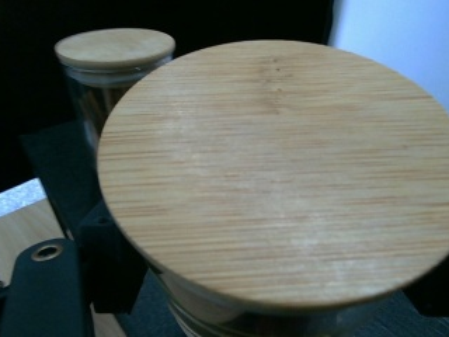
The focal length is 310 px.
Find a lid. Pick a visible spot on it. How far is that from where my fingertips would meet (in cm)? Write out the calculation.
Where the fingertips would meet: pixel (258, 191), depth: about 11.2 cm
Lid: pixel (118, 48), depth: about 17.3 cm
Ahead = object depth - fingertip depth = 17.3 - 11.2 = 6.1 cm
Right of the fingertips: about -7.5 cm
Down from the fingertips: about -7.7 cm
Straight-line distance = sqrt(ahead^2 + right^2 + down^2) = sqrt(6.1^2 + (-7.5)^2 + (-7.7)^2) = 12.4 cm
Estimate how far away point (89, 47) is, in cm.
17.2
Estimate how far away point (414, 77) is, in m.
1.480
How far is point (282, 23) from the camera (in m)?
1.454
